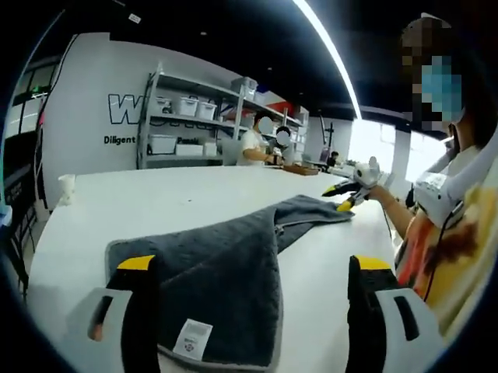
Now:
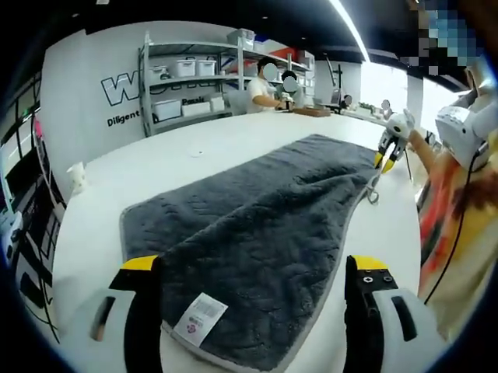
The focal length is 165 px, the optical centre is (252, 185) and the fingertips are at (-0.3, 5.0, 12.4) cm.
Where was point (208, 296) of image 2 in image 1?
[194, 321]
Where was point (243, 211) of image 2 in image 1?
[225, 261]
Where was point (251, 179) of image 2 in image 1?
[236, 237]
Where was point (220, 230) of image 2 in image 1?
[203, 272]
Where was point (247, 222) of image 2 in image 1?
[228, 268]
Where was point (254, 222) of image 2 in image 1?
[235, 269]
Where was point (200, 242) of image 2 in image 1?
[183, 280]
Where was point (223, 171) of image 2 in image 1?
[211, 225]
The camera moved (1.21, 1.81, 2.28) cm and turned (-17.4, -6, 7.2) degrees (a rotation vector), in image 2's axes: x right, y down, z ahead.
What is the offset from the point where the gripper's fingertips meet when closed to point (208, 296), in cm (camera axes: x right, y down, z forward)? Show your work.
Same point in image 1: (194, 321)
Lens distortion: too large to triangulate
Depth ~ 13.2 cm
Right of the camera ~ -4.4 cm
Down from the camera ~ 11.0 cm
Offset = (right, down, depth) - fingertips = (-4.4, 11.0, 13.2) - (-0.3, 5.0, 12.4) = (-4.1, 6.0, 0.8) cm
Between the fingers? no
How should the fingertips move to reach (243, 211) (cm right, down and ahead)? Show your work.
Same point in image 1: (225, 261)
Lens distortion: too large to triangulate
Depth ~ 21.3 cm
Right of the camera = (x - centre x) * depth / focal length = (243 - 252) * 21.3 / 165 = -1.2 cm
Down from the camera = (y - centre y) * depth / focal length = (211 - 185) * 21.3 / 165 = 3.4 cm
Offset = (right, down, depth) - fingertips = (-1.2, 3.4, 21.3) - (-0.3, 5.0, 12.4) = (-0.9, -1.6, 8.9) cm
Between the fingers? no
